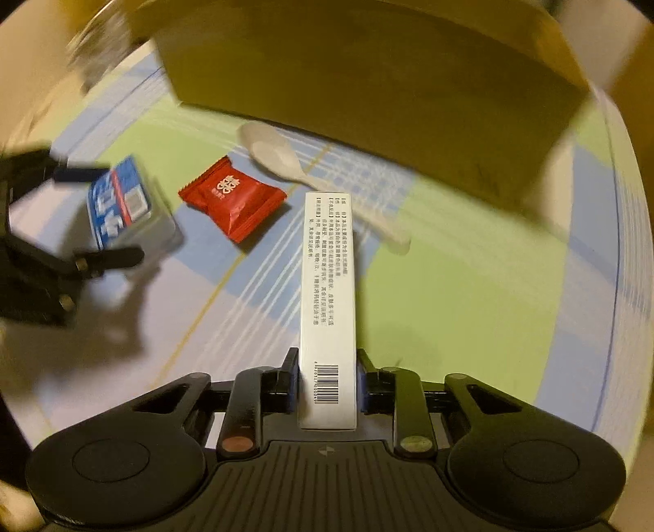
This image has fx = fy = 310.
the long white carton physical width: 2.3 centimetres.
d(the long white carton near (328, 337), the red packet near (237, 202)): 11.4 centimetres.
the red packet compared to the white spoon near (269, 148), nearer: The red packet.
